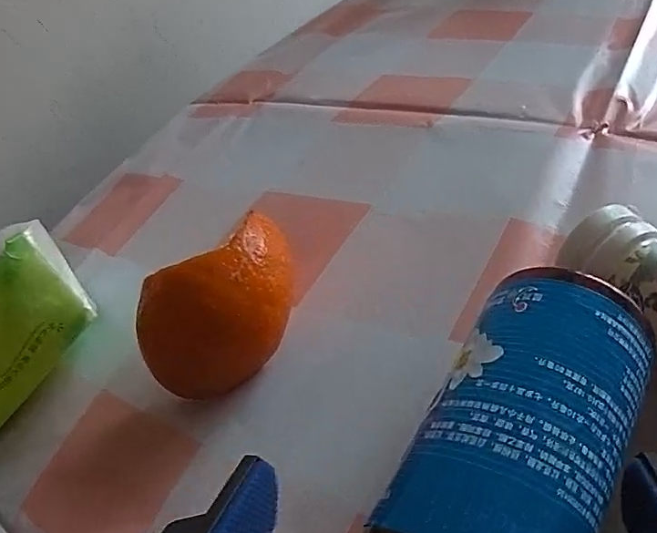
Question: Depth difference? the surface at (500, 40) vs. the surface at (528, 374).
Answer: 20.9 cm

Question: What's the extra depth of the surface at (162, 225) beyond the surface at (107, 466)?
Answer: 9.3 cm

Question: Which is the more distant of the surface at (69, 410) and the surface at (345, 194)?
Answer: the surface at (345, 194)

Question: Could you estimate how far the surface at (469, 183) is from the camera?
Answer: 21.3 cm

